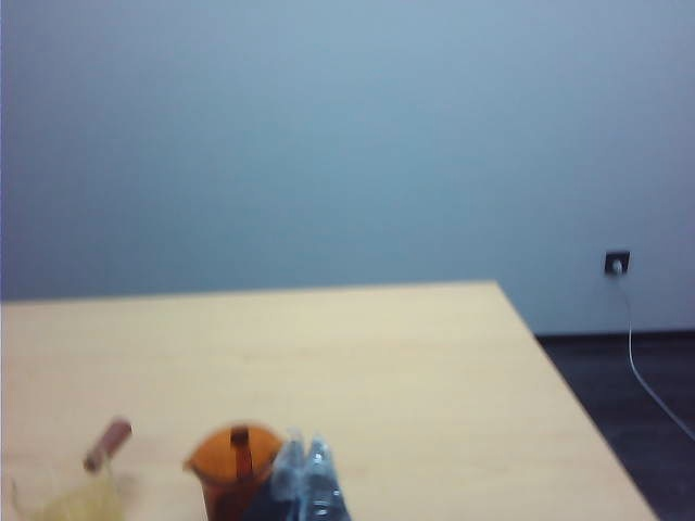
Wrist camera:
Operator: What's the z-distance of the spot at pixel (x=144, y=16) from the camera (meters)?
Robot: Around 1.59 m
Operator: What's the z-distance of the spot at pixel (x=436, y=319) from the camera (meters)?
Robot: Around 0.66 m
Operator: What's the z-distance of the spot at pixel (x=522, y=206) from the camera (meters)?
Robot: Around 1.88 m
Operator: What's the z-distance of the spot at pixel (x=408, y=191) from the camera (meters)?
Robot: Around 1.83 m
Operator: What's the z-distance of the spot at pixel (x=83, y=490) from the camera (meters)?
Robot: Around 0.36 m
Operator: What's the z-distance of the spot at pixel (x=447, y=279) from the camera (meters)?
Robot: Around 1.96 m
